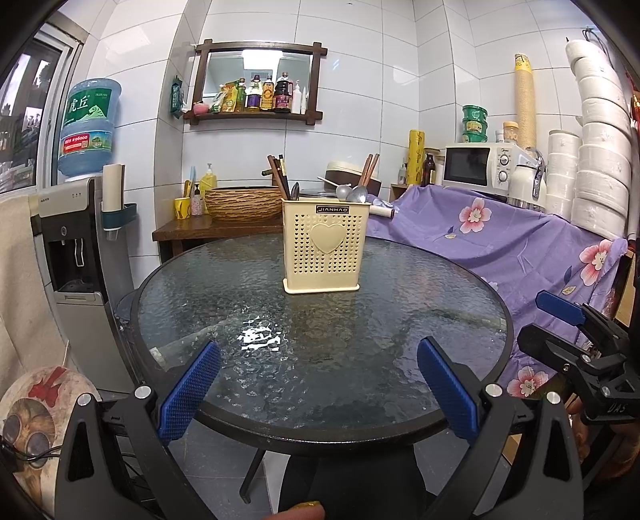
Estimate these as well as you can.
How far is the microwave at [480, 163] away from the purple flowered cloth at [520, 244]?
It comes to 476 mm.
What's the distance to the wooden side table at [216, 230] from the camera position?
Somewhere near 886 mm.
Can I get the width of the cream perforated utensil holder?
Looks like 133 mm.
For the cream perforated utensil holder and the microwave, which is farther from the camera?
It's the microwave.
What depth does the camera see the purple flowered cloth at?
Roughly 619 mm.
